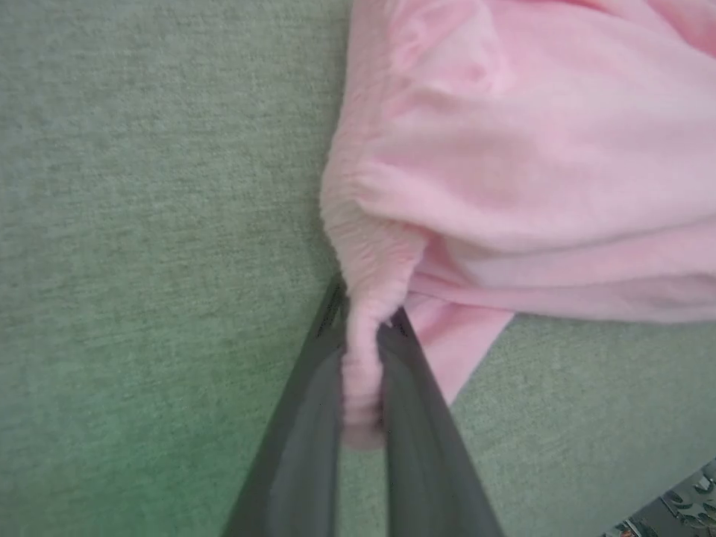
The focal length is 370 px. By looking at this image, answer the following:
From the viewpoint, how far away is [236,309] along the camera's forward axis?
97 mm

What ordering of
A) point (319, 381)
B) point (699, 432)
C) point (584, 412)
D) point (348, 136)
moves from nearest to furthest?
point (319, 381) → point (348, 136) → point (584, 412) → point (699, 432)

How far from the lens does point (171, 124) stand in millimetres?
93

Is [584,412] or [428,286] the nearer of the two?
[428,286]

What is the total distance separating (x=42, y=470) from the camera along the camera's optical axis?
3.25 inches

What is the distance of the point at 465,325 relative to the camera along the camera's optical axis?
0.11m

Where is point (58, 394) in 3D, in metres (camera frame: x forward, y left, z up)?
(0.084, 0.071, -0.030)

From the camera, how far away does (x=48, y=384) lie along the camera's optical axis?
0.272 feet

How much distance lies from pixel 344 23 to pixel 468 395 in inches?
4.88

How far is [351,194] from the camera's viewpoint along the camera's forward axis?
89mm

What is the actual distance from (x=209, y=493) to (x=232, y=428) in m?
0.02

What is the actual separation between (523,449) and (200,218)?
13.0 centimetres

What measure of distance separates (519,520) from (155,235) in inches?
5.95

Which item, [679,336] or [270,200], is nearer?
[270,200]

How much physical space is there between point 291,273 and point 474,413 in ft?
0.25

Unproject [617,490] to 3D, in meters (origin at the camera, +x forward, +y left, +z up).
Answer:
(0.147, -0.104, -0.089)

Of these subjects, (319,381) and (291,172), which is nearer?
(319,381)

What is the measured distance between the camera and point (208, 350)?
0.10m

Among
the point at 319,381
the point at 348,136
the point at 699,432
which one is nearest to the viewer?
the point at 319,381

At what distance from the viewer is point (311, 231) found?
0.10m

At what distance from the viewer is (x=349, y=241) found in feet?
0.31

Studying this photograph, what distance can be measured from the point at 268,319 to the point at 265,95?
63 mm

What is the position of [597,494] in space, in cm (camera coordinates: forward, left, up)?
(14.4, -9.3, -8.8)
